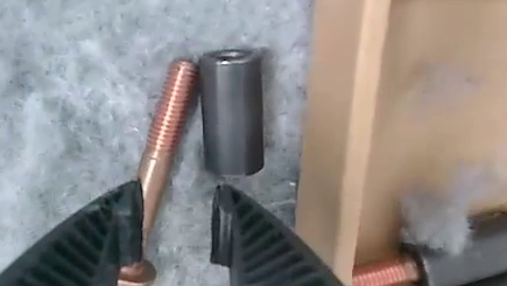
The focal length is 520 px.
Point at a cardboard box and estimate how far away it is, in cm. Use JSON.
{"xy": [434, 71], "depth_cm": 17.0}
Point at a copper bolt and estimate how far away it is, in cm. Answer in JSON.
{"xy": [173, 110], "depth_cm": 15.4}
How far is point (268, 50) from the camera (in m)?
0.16
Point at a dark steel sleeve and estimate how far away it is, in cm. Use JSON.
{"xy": [229, 71], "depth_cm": 14.6}
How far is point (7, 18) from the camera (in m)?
0.15
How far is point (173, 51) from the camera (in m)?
0.16
